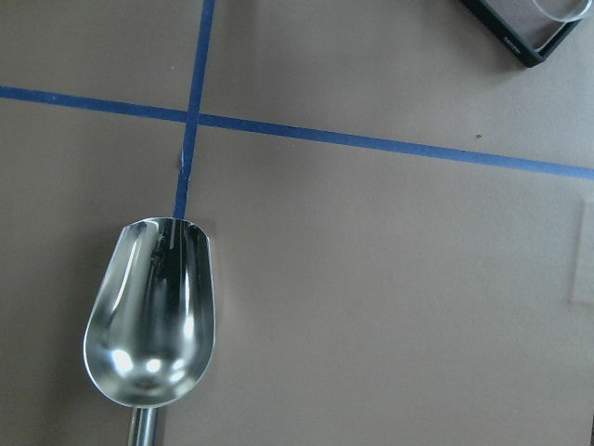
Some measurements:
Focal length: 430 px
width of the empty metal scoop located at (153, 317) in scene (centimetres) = 9.9
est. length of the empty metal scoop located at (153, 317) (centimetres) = 15.0
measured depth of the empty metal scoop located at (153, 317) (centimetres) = 34.3
